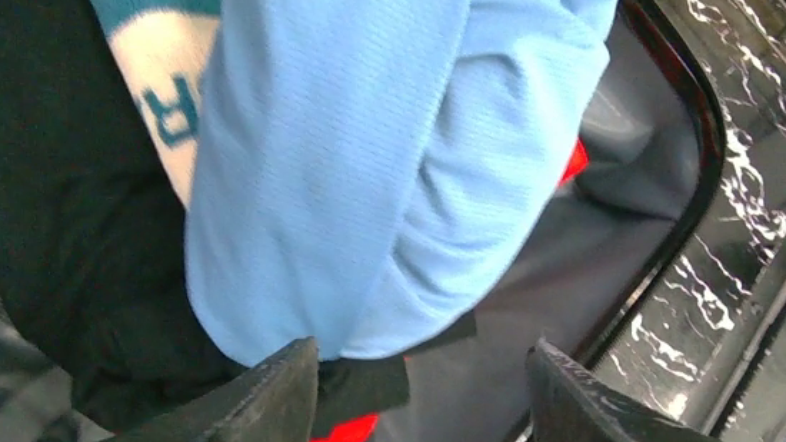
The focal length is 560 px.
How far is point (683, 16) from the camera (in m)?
0.50
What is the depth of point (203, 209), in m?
0.20
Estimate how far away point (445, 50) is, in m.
0.17
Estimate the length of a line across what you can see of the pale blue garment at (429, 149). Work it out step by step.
Real size: about 13.6 cm
Edges: (199, 149), (570, 149)
Size in pixels = 570 - 199 = 371 px
